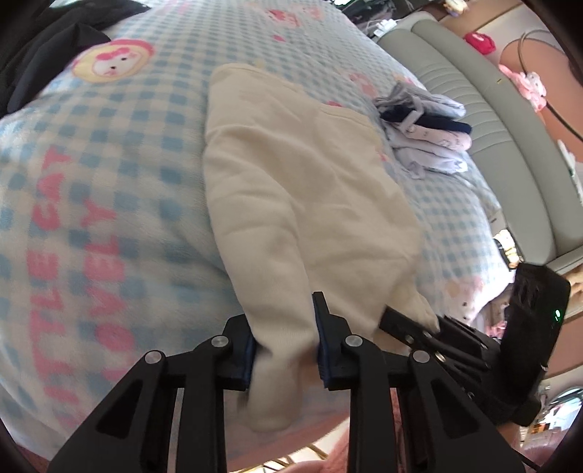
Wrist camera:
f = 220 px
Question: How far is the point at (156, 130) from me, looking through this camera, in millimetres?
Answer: 133 mm.

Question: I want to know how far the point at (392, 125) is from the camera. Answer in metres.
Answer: 0.387 m.

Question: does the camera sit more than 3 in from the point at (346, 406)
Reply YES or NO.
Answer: YES.

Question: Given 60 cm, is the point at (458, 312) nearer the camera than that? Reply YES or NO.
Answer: YES.

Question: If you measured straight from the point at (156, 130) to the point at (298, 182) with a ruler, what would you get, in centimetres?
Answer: 11.6 cm.

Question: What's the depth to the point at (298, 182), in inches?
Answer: 5.9 in.

